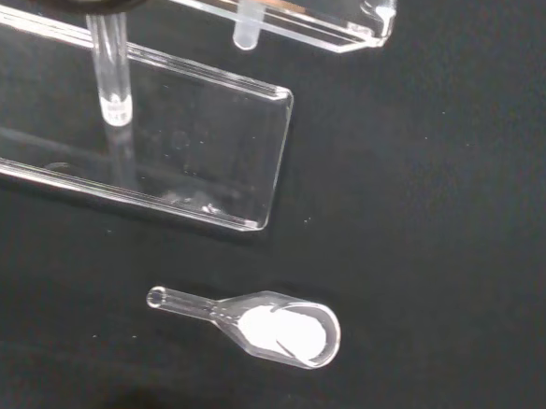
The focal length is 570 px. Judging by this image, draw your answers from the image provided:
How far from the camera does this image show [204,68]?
0.365 meters

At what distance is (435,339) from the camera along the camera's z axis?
344 millimetres

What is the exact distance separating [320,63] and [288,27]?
21.6 centimetres

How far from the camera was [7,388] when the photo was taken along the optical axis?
0.288 meters

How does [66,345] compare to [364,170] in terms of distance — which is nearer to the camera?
[66,345]

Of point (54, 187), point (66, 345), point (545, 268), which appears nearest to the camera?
point (66, 345)

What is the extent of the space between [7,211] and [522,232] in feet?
1.036

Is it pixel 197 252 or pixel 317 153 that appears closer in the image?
pixel 197 252

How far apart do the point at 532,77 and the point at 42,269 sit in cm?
35.6

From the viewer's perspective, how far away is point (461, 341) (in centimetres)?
34.7

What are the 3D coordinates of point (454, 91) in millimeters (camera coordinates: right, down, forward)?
(128, -79, 401)

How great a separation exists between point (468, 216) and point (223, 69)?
186 mm

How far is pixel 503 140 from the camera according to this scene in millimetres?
398

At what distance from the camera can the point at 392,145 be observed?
378 millimetres

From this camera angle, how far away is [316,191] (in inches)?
14.03

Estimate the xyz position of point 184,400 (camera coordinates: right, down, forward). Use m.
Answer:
(-0.047, 0.104, 0.304)

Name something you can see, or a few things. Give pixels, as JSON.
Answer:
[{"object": "small glass scoop", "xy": [262, 320]}]

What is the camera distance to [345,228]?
353mm
